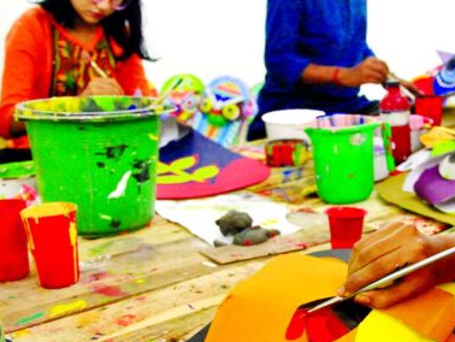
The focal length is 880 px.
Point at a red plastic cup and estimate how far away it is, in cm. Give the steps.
Pixel: (53, 242)
Edge pixels: (46, 201), (60, 288)
Span in pixels = √((60 − 46)² + (288 − 201)²) = 88 px
Actual span ≈ 11.7 cm
Distance from the camera = focal length × actual span / span in pixels = 880 × 11.7 / 88 = 117.0 cm
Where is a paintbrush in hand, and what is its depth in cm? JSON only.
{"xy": [397, 273], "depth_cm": 91.9}
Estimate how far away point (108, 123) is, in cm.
133.6
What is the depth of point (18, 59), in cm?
186.9
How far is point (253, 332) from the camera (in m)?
0.917
